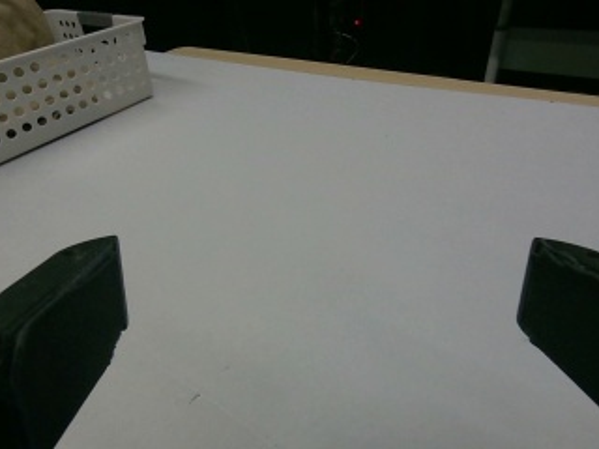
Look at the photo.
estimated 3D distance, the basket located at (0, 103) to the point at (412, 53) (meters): 1.756
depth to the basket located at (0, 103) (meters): 0.340
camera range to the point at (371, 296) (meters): 0.212
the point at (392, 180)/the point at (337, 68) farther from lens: point at (337, 68)
